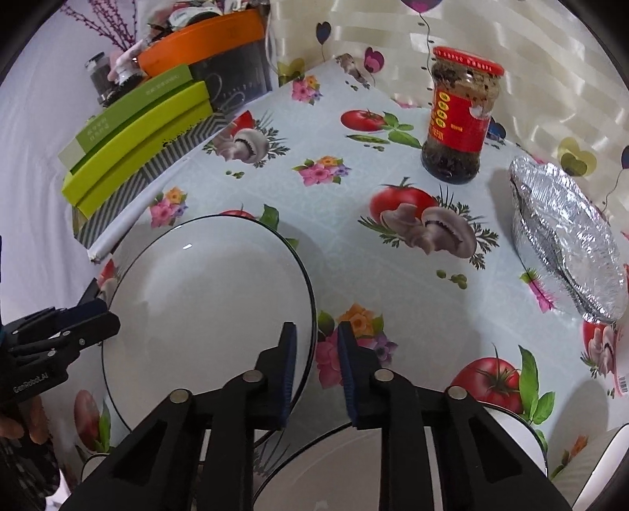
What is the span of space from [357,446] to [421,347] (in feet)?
0.238

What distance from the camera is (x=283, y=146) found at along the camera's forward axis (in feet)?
0.896

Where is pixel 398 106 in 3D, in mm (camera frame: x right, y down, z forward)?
(140, -264, 315)

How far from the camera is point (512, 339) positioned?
4.89 inches

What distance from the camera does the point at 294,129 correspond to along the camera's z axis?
28.6 cm

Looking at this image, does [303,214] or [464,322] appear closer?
[464,322]

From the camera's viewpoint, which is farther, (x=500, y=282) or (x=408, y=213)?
(x=408, y=213)

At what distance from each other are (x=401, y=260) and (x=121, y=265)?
29.0 cm

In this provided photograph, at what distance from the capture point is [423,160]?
221mm

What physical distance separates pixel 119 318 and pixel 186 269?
7.7 centimetres

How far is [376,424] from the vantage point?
60 mm

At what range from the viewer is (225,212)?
0.736 feet

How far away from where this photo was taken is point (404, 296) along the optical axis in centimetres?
15.6

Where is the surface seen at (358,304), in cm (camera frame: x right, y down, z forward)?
(3.0, 2.5, 15.9)

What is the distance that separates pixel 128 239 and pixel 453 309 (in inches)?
13.26

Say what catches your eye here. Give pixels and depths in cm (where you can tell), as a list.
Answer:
- red-lidded sauce jar [460, 118]: 14.9 cm
- foil-wrapped dish [570, 236]
- orange tub [201, 39]

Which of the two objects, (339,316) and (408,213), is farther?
(408,213)

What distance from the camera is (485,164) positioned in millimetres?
223
